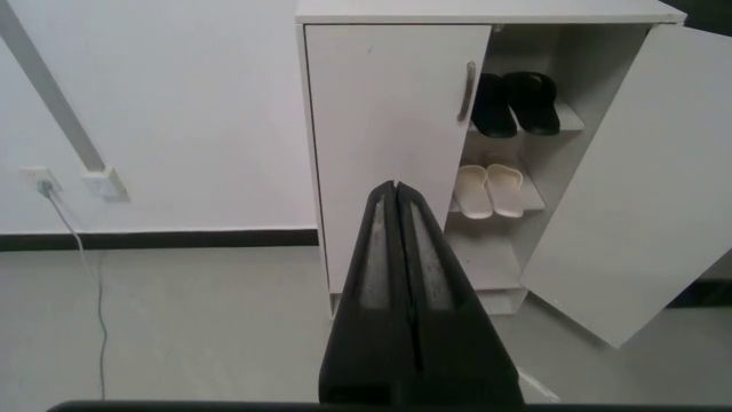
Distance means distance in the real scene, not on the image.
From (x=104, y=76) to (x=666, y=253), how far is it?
1024 millimetres

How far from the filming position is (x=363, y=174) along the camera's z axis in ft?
1.90

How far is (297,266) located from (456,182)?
0.49m

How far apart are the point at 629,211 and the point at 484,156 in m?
0.32

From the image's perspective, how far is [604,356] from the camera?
2.838 feet

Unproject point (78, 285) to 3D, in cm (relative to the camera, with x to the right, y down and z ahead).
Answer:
(-74.1, 19.5, 96.6)

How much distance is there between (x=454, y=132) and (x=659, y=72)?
0.864 ft

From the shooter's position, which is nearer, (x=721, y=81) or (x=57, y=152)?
(x=721, y=81)

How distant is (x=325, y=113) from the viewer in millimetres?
501

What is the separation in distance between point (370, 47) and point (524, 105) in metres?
0.34

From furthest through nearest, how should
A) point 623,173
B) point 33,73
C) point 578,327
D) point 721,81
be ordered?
point 578,327 → point 33,73 → point 623,173 → point 721,81

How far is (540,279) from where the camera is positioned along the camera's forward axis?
2.570 ft

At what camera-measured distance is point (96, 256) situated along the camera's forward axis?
1021 millimetres

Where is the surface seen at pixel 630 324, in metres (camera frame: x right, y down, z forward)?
(0.488, 0.207, 0.670)

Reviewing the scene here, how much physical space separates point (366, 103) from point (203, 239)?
72.1 centimetres

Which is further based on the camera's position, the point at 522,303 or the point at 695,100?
the point at 522,303

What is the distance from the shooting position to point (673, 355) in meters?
0.87

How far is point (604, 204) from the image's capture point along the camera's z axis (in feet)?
1.98

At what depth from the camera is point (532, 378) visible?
2.716 feet

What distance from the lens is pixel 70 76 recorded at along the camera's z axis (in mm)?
706

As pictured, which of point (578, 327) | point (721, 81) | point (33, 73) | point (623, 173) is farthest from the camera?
point (578, 327)

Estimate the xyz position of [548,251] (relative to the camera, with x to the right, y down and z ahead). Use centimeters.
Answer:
(36.5, 8.0, 72.9)
